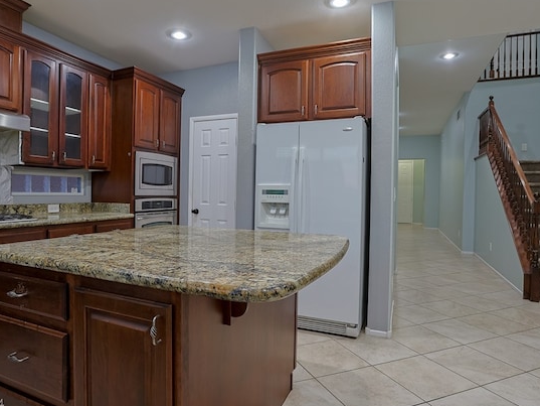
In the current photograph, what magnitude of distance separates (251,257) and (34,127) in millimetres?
2913

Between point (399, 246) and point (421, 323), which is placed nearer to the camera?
point (421, 323)

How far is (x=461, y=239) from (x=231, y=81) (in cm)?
525

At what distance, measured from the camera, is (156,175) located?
4.06 m

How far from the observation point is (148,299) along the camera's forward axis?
39.6 inches

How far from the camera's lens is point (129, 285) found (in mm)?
1041

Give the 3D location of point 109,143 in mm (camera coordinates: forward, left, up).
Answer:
(3826, 1775, 655)

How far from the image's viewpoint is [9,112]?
2.83m

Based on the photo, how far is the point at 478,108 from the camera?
6.30 m

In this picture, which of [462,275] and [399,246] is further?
[399,246]

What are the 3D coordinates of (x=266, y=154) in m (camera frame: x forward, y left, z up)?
(3.08, 0.03, 0.43)

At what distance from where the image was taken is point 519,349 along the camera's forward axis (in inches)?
101

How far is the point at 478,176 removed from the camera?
600 cm

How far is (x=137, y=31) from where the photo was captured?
340 cm

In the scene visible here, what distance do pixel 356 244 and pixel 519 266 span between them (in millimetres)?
2531

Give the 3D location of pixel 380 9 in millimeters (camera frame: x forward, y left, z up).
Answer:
(2799, -894, 1561)

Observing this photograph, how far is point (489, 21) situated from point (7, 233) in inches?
169

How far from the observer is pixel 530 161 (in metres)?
5.53

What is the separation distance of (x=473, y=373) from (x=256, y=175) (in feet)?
7.00

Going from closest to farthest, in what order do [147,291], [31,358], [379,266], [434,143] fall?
1. [147,291]
2. [31,358]
3. [379,266]
4. [434,143]

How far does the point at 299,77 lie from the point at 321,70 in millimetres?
204

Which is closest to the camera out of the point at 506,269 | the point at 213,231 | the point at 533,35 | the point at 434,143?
the point at 213,231

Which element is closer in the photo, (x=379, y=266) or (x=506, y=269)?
(x=379, y=266)
